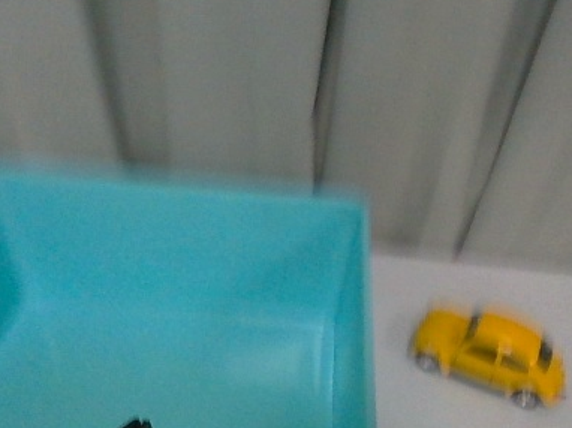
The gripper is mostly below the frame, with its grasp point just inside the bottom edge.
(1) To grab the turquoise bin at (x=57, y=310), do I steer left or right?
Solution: Hmm, left.
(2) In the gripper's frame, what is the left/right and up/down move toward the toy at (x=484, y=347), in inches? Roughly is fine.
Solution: It's 4 in right and 6 in down.
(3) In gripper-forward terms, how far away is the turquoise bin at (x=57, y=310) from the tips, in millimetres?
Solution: Still 280 mm.
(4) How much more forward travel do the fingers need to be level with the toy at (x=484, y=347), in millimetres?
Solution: I'd say 241 mm.
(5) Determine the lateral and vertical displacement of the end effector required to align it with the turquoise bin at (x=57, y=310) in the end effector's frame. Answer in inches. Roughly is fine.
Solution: Go 8 in left and 6 in down.
